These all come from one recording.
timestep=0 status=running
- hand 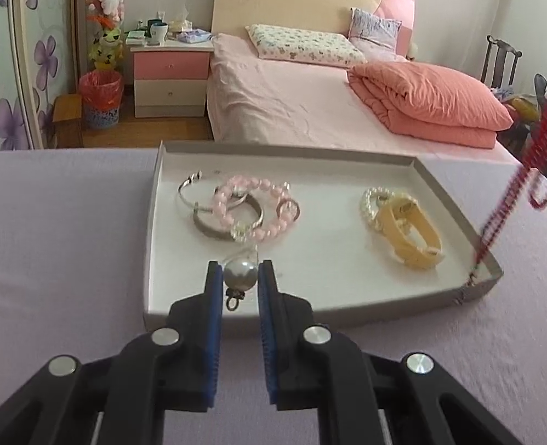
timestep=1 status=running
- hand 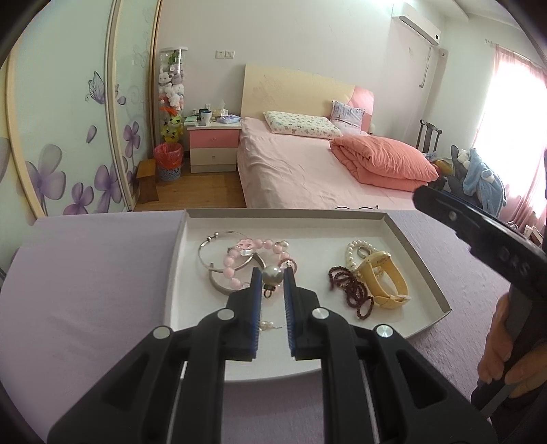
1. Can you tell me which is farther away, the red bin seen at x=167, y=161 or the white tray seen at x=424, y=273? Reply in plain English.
Farther: the red bin
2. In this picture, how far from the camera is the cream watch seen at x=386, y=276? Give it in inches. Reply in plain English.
It's about 10.3 in away.
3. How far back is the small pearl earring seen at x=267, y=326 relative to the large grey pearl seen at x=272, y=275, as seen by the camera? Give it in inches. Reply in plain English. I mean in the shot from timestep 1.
Close to 2.9 in.
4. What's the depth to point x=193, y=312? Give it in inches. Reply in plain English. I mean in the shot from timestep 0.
That's 3.7 in.
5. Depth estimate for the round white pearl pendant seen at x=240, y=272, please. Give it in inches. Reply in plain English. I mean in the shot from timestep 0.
Depth: 4.8 in.
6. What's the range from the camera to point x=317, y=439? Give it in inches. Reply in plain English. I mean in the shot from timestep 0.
Close to 7.4 in.
